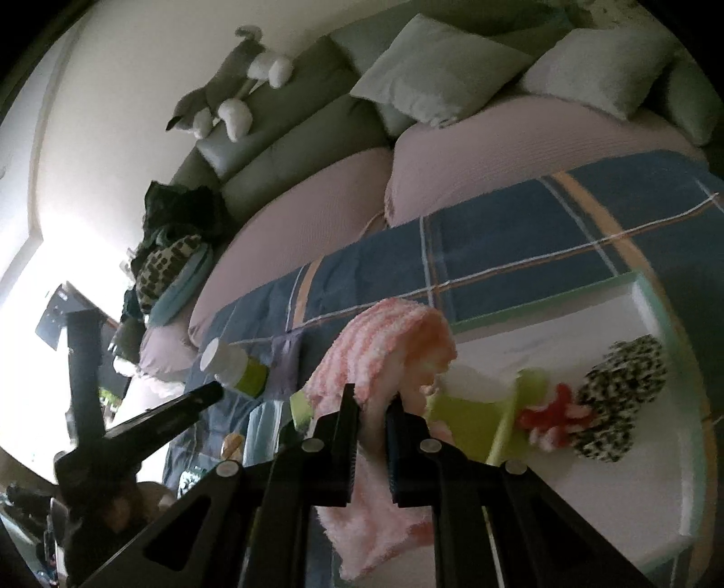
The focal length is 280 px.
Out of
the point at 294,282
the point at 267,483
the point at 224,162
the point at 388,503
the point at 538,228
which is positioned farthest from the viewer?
the point at 224,162

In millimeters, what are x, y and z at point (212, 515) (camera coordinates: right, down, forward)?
(-37, 47, 46)

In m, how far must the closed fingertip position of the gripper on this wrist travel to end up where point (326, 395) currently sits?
0.022

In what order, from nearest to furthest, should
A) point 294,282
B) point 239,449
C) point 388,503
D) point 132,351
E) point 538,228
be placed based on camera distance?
point 388,503
point 538,228
point 239,449
point 294,282
point 132,351

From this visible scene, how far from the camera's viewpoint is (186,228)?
0.978 meters

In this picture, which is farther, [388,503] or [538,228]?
[538,228]

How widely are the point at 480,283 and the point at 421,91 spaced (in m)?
0.613

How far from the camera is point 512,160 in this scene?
36.8 centimetres

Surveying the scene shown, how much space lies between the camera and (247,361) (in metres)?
0.348

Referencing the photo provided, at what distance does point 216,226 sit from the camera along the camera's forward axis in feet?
3.456

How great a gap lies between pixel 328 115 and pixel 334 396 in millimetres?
998

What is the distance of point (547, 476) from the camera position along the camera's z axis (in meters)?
0.147

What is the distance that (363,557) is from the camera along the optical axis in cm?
9.5

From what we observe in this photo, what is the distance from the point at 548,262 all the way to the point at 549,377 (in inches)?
4.91

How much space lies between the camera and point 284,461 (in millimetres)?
70

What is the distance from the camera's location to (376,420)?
0.101 m

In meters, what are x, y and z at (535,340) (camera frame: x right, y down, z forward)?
(0.145, 0.019, 0.209)

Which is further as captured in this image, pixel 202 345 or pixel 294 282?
pixel 202 345

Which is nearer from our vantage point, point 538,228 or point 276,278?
point 538,228

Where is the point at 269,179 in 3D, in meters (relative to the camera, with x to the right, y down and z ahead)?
(-0.376, -0.537, 0.930)

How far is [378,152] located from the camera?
782 mm

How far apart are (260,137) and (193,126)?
0.361 meters

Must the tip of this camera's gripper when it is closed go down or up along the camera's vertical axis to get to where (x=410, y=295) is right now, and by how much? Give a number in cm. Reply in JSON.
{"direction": "up", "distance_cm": 6.3}

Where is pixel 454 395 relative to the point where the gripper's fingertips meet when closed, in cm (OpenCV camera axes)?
(7.4, 3.0, 9.6)

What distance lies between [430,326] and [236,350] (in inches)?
11.89

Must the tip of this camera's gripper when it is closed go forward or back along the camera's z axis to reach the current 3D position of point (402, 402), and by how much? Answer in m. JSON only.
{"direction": "back", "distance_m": 0.021}

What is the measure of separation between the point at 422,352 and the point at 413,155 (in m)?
0.601
